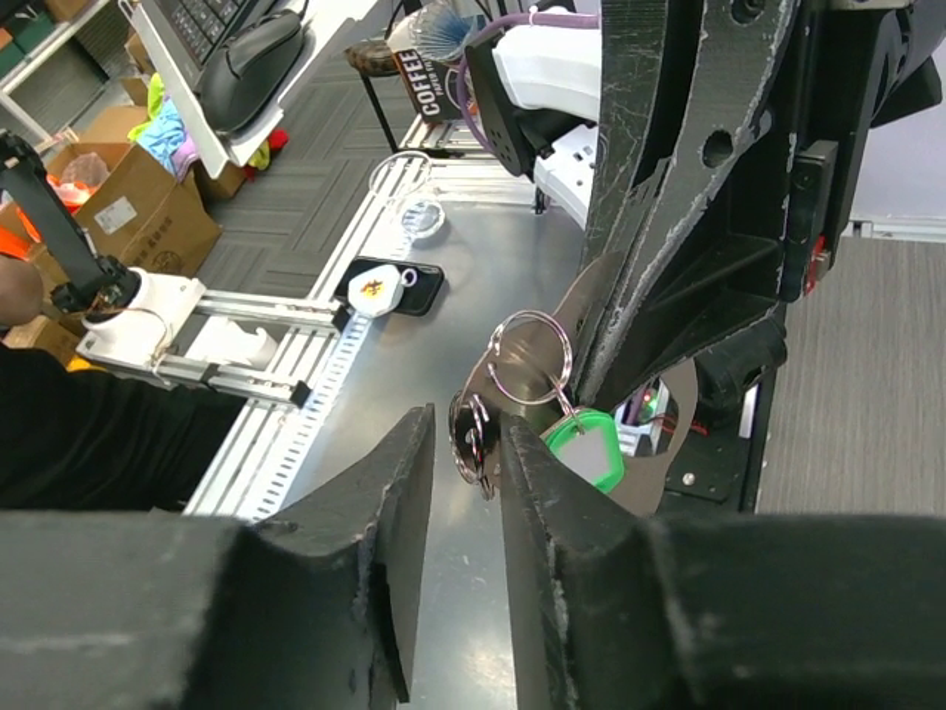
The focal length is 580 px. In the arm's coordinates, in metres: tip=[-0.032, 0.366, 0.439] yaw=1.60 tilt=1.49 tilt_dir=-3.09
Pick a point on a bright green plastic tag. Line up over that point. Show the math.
Bright green plastic tag: pixel (589, 451)
Spot straight below the gripper: (464, 424)
Offset right in the picture ≈ 0.029 m
Offset up in the picture ≈ 0.000 m
Picture right, in the arm's axes = (cos(yaw), sin(yaw)) = (cos(1.60), sin(1.60)) = (-0.029, 1.000)
Picture up, in the arm's axes = (-sin(yaw), cos(yaw)) = (-1.000, -0.029)
Move = offset right × picture right + offset up × picture up = 0.029 × (-0.029, 1.000) + 0.000 × (-1.000, -0.029) = (-0.001, 0.029) m
New position = tip + move = (-0.032, 0.366) + (-0.001, 0.029) = (-0.033, 0.395) m
Length of the move = √((-0.001)² + 0.029²) = 0.029 m
Lined up to begin with (within 0.02 m)? 0.029 ≥ 0.02, so no
